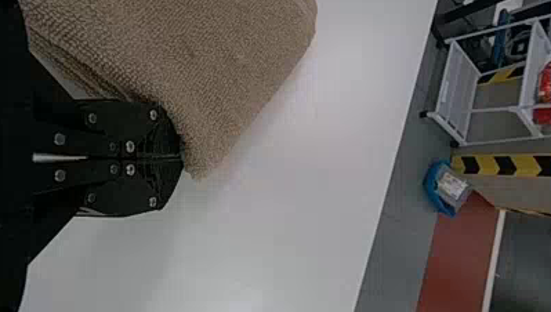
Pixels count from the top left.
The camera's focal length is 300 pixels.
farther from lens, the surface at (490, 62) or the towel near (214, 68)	surface at (490, 62)
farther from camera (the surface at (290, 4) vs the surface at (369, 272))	surface at (369, 272)
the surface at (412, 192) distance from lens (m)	1.7
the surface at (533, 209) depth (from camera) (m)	2.0
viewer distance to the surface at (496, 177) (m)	1.8
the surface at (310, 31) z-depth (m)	0.3
